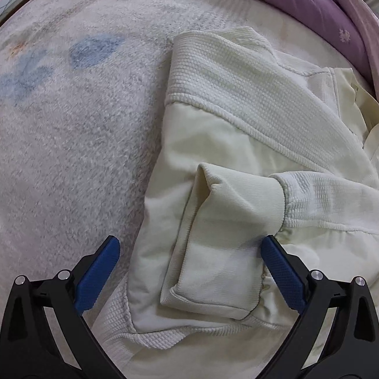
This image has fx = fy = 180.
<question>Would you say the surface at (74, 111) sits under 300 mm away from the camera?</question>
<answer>Yes</answer>
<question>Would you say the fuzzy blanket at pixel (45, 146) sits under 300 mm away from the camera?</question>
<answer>Yes</answer>
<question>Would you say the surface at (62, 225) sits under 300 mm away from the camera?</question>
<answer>Yes</answer>
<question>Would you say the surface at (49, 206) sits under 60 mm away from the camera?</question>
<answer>No</answer>
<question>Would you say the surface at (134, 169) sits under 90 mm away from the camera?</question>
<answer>No</answer>
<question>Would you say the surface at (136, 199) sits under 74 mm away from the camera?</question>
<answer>No</answer>
